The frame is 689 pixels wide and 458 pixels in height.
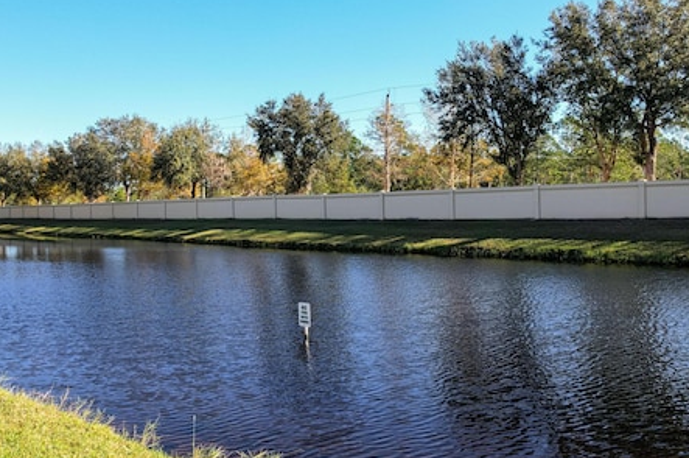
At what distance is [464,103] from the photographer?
143 feet

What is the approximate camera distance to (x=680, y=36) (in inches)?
1320

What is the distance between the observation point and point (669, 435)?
22.8 feet

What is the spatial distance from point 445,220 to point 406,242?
198 inches

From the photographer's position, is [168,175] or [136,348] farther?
[168,175]

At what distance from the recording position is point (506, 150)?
44218 mm

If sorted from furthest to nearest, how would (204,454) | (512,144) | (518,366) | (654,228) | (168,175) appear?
1. (168,175)
2. (512,144)
3. (654,228)
4. (518,366)
5. (204,454)

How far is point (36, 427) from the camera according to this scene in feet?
19.5

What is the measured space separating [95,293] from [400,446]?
1384 cm

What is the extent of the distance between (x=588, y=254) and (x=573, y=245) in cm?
136

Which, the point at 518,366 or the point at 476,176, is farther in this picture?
the point at 476,176

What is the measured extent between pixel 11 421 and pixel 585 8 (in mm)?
37897

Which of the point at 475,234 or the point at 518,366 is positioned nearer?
the point at 518,366

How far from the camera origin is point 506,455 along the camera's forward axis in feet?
21.4

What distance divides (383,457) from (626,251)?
20407mm

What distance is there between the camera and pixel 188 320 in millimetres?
14053

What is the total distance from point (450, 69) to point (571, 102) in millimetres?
8221

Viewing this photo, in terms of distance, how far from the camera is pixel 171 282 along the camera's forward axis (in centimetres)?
2080

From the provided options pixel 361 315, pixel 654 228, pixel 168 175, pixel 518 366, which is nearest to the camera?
pixel 518 366

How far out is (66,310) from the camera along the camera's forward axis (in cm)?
1553

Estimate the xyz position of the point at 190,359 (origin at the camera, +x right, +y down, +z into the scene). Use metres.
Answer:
(-2.41, 2.03, 10.52)

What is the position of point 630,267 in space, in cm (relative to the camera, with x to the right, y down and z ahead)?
(967, 128, 2264)

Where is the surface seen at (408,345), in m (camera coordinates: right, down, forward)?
(1.08, 1.95, 11.36)
